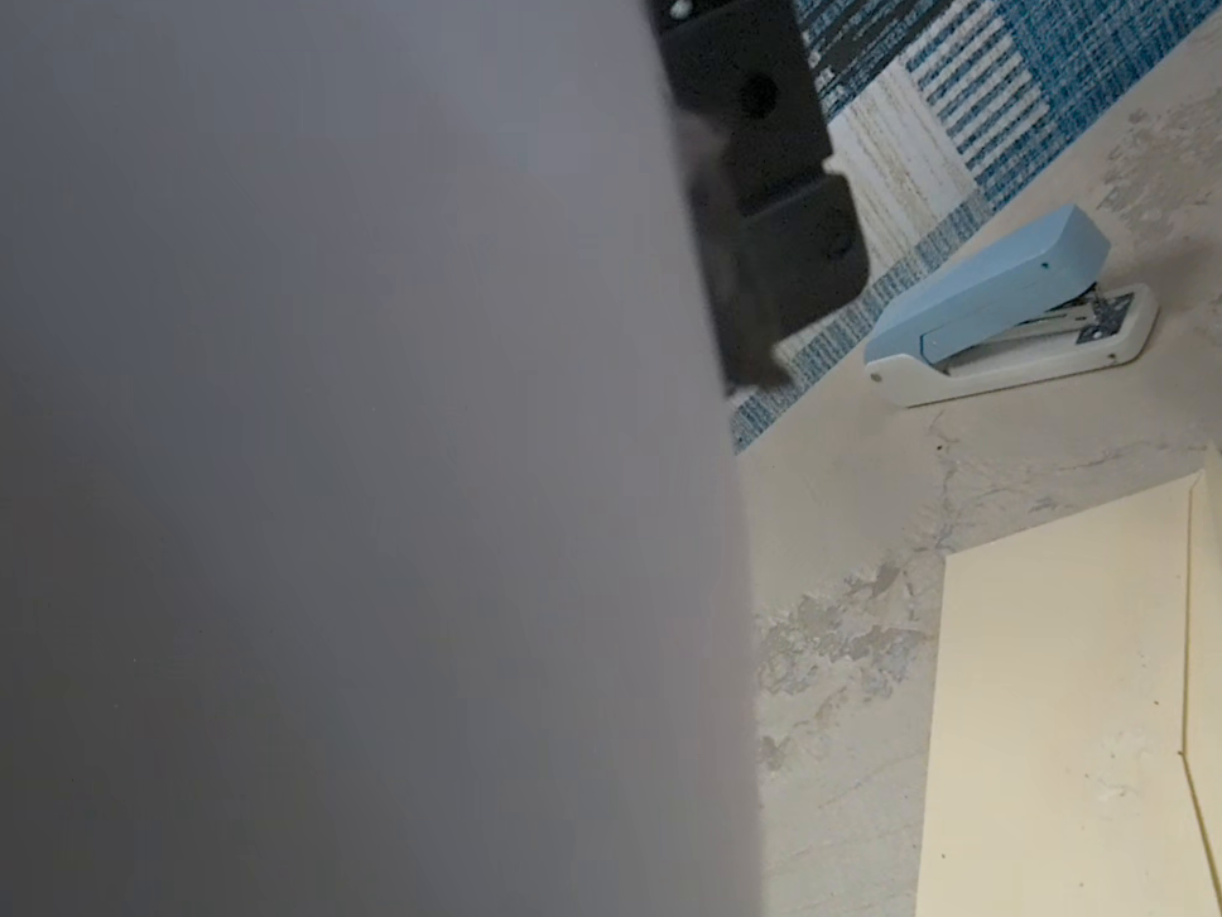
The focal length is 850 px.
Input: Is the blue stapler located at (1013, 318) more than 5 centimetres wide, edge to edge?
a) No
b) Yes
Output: b)
